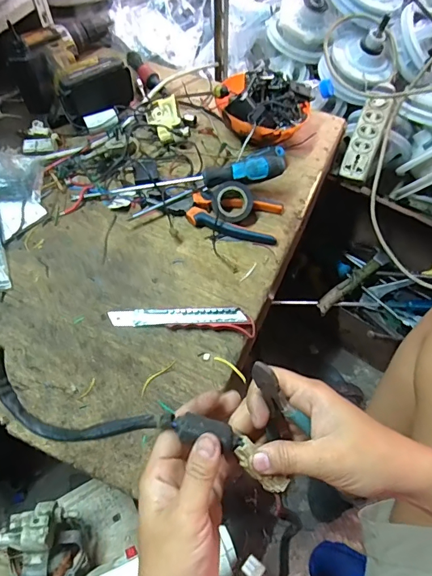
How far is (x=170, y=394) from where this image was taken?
49.9 cm

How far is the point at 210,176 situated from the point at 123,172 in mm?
143

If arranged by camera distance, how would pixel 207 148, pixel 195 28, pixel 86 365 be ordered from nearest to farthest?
pixel 86 365, pixel 207 148, pixel 195 28

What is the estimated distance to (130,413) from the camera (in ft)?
1.602

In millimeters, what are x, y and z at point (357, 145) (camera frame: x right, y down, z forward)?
(240, -241, 732)

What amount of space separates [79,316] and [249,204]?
27.2 centimetres

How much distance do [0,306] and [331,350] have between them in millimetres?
607

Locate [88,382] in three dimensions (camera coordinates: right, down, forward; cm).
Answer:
(-15.0, 11.1, 50.6)

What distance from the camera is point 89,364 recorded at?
51.6cm

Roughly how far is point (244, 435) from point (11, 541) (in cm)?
34.7

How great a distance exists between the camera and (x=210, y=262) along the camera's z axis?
0.586 metres

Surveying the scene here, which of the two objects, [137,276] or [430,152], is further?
[430,152]

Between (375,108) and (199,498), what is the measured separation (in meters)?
0.695

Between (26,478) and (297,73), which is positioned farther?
(297,73)

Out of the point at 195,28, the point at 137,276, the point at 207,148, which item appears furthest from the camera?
the point at 195,28

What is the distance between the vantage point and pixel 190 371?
0.512 meters

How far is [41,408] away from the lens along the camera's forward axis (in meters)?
0.490

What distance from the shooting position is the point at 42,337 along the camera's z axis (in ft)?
1.746

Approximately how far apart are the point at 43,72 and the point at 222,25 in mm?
309

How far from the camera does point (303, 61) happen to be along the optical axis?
0.855 metres

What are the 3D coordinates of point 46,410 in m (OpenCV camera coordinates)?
(-0.192, 0.139, 0.488)

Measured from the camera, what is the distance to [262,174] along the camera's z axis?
59.0 cm

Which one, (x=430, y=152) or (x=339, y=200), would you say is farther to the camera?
(x=339, y=200)
